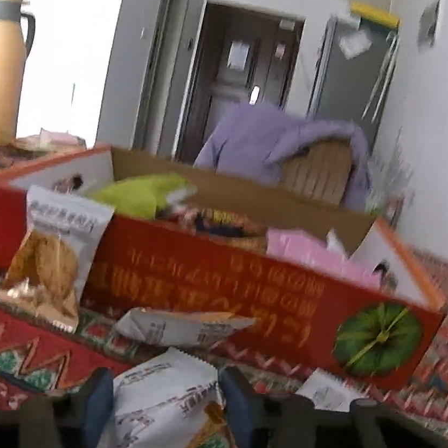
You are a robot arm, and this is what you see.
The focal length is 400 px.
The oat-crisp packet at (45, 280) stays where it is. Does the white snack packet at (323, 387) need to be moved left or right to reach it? left
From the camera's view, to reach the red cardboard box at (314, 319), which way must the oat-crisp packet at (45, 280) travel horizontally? right
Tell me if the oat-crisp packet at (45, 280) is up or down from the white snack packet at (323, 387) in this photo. up
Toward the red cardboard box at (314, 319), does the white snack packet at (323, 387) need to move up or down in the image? up
